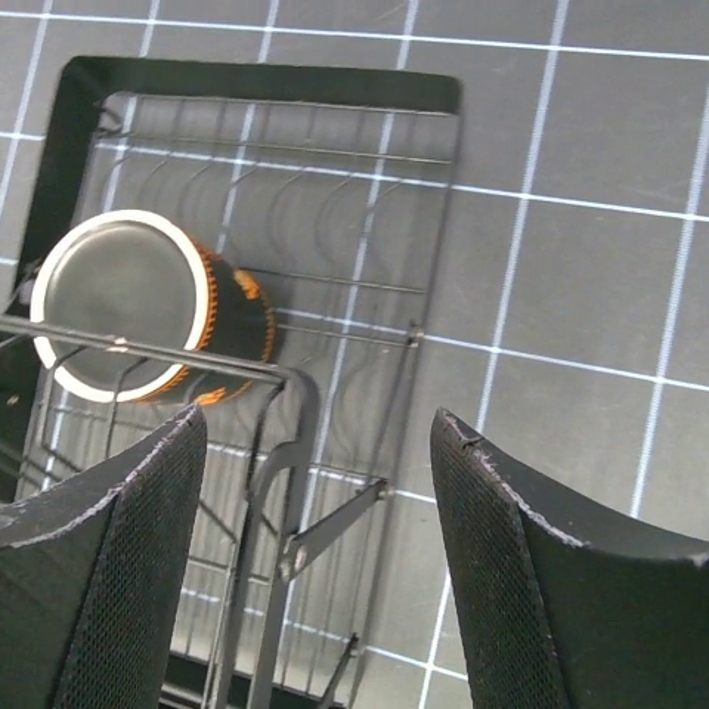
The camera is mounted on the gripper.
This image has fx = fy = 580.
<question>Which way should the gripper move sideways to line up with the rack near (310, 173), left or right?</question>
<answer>Left.</answer>
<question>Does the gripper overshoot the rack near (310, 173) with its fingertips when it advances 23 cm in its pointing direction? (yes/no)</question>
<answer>No.</answer>
